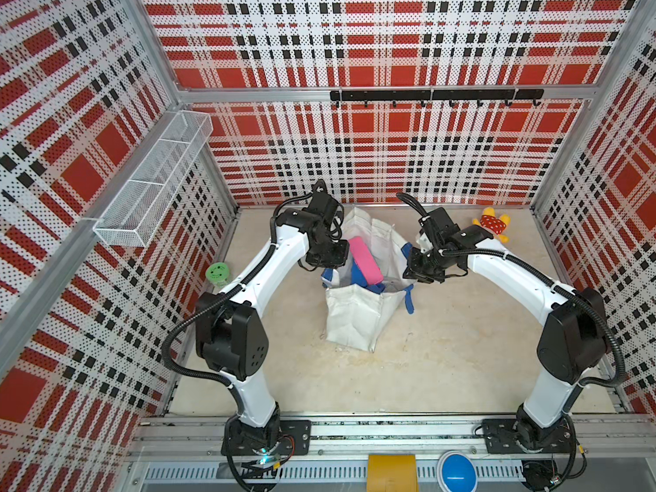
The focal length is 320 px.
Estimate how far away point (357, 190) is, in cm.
125.6
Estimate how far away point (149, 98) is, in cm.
82.3
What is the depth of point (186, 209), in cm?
98.2
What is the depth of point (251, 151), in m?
1.088
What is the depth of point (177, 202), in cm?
94.1
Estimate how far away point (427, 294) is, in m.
1.002
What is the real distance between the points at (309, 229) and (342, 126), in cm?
53.2
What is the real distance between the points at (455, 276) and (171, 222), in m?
0.789
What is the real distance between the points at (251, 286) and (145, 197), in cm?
43.9
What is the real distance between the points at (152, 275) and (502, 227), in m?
1.059
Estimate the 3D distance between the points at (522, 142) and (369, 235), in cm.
60.7
